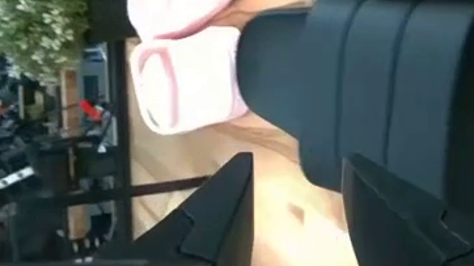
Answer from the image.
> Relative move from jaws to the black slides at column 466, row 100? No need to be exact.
6 cm right; 0 cm up; 4 cm forward
